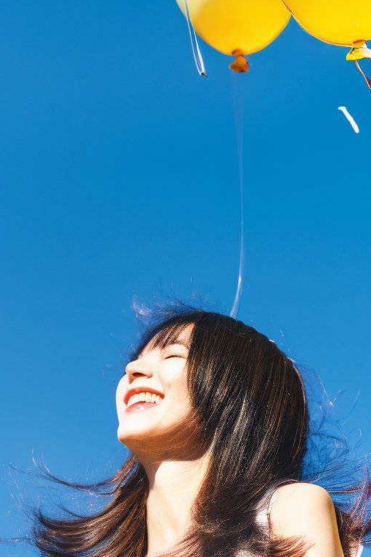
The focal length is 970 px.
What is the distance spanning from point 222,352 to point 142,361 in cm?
28

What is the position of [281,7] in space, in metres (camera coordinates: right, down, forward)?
(0.46, -1.29, 4.72)

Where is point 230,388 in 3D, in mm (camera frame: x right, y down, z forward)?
(150, 367, 3229)

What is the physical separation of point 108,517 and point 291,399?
0.79m

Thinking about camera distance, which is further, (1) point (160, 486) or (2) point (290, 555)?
(1) point (160, 486)

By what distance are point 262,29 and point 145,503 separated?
242 centimetres

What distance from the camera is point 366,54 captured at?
141 inches

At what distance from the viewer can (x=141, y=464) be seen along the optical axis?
3.45m

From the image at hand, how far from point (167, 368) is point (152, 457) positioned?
1.00ft

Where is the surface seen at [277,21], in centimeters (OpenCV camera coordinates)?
(44, -123, 475)

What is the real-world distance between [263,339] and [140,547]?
84cm

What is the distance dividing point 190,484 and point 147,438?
20cm

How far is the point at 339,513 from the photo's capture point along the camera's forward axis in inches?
120

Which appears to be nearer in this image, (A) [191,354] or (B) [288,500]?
(B) [288,500]

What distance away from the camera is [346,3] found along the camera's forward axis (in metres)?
3.38

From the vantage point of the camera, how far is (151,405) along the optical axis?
3231 mm

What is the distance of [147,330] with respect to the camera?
3.65 m

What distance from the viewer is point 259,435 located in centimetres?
317

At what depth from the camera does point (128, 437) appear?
313 centimetres

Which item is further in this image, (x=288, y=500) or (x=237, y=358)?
(x=237, y=358)

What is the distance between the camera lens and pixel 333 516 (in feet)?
9.04
